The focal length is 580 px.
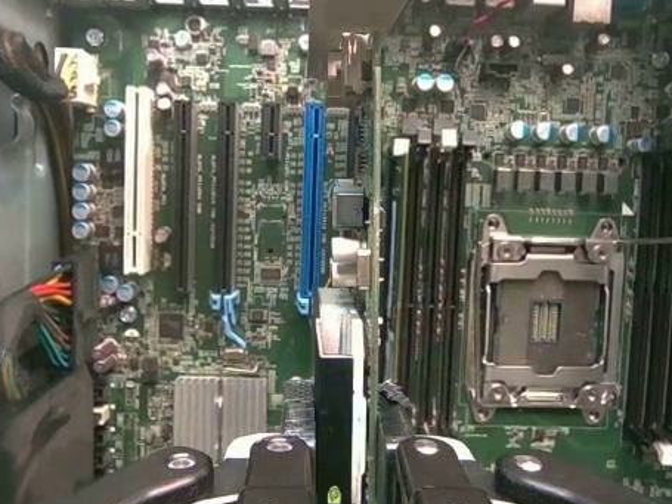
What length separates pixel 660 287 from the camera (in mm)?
287

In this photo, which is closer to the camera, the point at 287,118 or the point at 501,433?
the point at 287,118

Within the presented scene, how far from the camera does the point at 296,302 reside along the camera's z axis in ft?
0.920

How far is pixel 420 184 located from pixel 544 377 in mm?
113

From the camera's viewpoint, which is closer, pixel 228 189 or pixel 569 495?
pixel 569 495

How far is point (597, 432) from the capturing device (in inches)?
11.82

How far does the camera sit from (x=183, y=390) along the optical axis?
0.921 ft

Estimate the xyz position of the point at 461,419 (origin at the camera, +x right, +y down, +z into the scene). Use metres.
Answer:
(0.062, 0.082, 0.295)

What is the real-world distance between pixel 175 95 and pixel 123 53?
31 millimetres

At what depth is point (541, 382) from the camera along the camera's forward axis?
0.952 ft

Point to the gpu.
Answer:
[338,368]

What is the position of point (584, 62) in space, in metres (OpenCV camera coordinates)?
(0.119, -0.091, 0.278)

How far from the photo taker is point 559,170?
0.924 ft

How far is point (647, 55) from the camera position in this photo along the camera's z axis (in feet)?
0.914

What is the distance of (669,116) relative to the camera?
282 mm

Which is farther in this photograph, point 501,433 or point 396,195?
point 501,433

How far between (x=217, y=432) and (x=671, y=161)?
253 mm

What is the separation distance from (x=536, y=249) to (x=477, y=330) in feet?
0.160
